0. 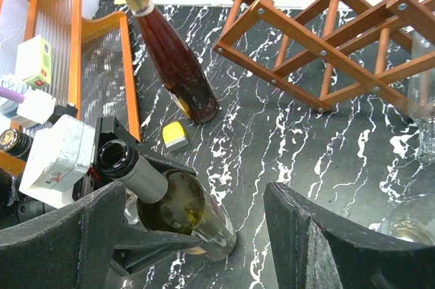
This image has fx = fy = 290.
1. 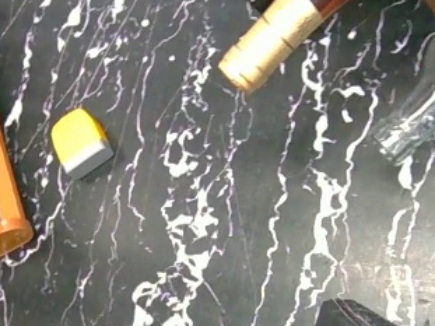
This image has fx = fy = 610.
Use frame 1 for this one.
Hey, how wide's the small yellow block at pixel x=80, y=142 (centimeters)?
4.8
